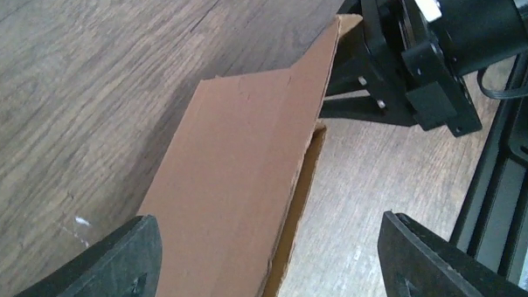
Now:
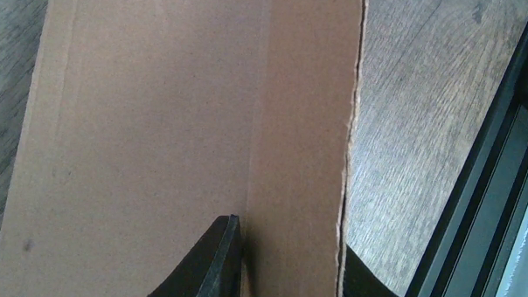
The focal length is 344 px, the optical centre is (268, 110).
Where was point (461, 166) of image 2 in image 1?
[458, 209]
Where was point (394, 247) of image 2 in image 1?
hidden
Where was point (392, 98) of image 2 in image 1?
[391, 159]
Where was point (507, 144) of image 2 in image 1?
[499, 191]
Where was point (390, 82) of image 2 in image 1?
[388, 148]
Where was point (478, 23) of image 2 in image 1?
hidden
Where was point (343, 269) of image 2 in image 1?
on the gripper
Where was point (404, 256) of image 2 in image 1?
hidden
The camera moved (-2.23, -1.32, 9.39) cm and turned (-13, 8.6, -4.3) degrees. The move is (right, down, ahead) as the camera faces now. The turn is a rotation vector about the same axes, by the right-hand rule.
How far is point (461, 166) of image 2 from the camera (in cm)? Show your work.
Match in image 1: (458, 209)
Lens distortion: small
Without the rotation = (458, 209) rotated by (13, -8.6, 4.3) degrees = (385, 135)
Shift in x = 385 − 461 = -76 px
Pixels from centre = 385 − 268 = 117 px
Depth = (focal length × move right − pixels from centre × move ahead) / shift = (344 × (-2.23) − 117 × 9.39) / (-76) = (-767.12 − 1098.63) / (-76) = -1865.75 / (-76) = 24.5 cm
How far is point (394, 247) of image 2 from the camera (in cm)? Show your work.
Match in image 1: hidden, so can't triangulate
Depth ≈ 22.0 cm
